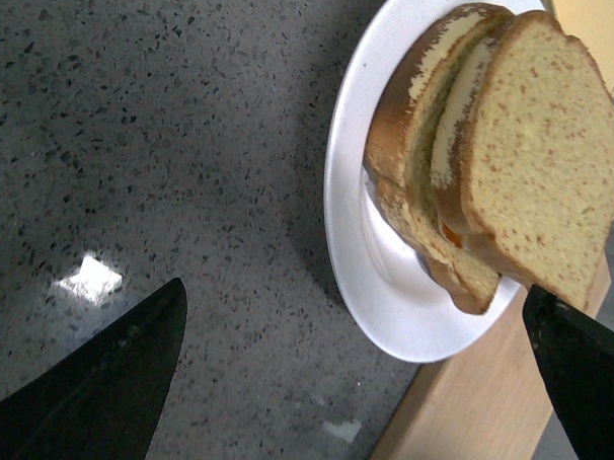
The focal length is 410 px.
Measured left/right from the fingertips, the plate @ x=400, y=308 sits 3.1 centimetres to the right.
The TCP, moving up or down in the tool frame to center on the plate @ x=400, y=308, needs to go 6.6 centimetres down.
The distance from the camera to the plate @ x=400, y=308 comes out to 19.5 centimetres.
